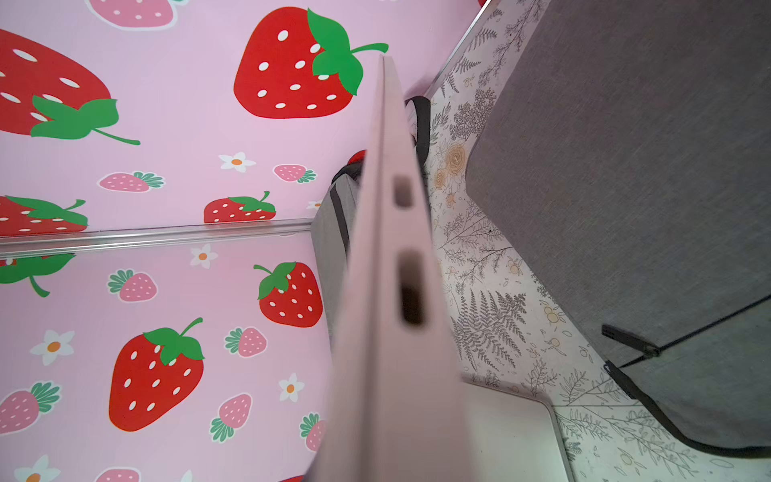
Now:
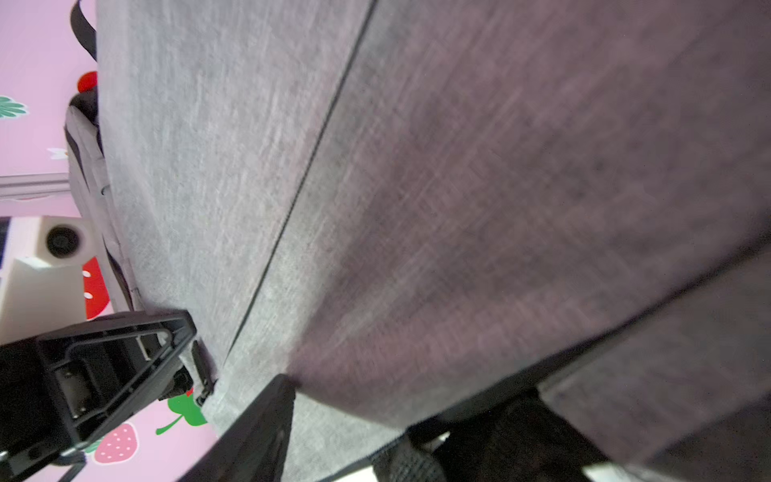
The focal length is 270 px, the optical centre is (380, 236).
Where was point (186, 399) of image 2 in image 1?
hidden
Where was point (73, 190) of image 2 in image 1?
[314, 230]
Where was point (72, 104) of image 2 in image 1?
[342, 172]
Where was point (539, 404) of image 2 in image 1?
moved
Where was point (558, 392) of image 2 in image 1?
out of view
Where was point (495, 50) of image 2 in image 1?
out of view
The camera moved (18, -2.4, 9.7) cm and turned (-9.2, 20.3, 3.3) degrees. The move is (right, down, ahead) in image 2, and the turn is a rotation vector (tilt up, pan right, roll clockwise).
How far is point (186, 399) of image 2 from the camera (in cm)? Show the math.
Match in image 1: hidden, so can't triangulate
Estimated depth ≈ 65.7 cm
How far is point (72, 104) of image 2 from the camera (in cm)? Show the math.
Match in image 1: (342, 172)
Lens distortion: small, but non-square pixels can throw off triangulation
Estimated depth ≈ 42.2 cm
